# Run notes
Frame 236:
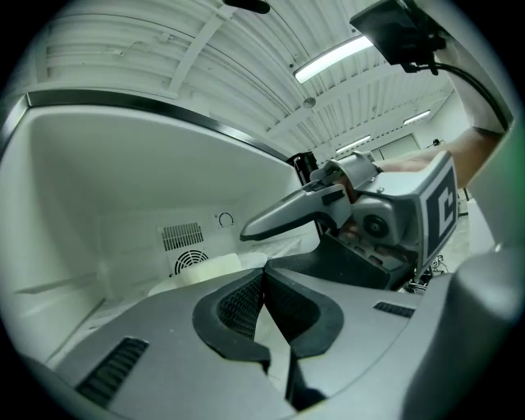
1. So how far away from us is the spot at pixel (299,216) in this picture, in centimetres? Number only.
9.4
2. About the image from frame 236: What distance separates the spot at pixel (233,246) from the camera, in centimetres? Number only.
33.6
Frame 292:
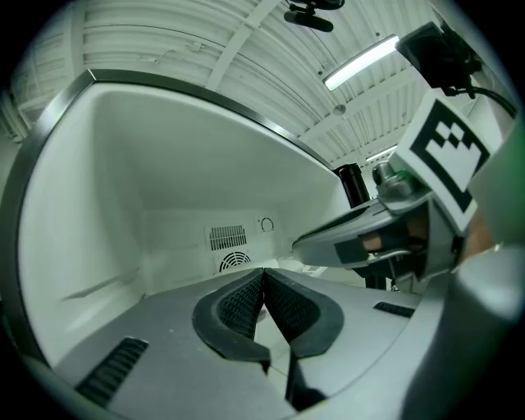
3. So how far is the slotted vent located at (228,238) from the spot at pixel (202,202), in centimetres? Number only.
10.2
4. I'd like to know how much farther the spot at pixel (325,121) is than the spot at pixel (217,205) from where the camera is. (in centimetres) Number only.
312.9
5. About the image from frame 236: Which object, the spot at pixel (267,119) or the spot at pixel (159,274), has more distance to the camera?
spot at pixel (267,119)
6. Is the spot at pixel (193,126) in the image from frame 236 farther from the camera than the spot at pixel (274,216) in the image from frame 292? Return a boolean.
false
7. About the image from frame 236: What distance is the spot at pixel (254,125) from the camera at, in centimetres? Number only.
362.9
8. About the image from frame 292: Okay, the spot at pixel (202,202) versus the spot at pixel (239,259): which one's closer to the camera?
spot at pixel (202,202)
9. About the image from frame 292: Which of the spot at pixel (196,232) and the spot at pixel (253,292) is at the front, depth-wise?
spot at pixel (253,292)
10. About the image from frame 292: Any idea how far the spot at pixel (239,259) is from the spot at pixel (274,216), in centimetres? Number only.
17.6
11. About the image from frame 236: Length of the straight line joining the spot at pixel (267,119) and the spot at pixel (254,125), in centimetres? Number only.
52.7
